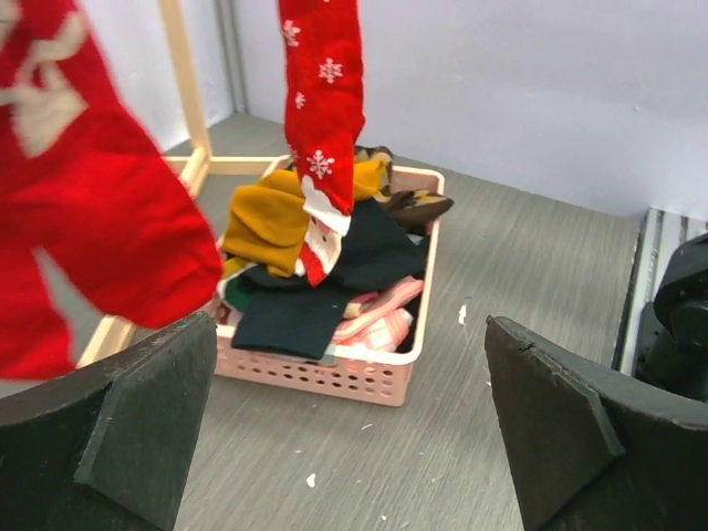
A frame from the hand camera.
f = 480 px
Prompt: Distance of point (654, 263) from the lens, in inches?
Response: 22.6 inches

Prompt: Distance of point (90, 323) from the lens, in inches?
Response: 19.8 inches

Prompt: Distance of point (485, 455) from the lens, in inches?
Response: 15.4 inches

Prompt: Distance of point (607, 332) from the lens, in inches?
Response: 19.4 inches

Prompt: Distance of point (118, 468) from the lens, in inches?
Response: 3.5 inches

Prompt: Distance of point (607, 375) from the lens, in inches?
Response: 3.7 inches

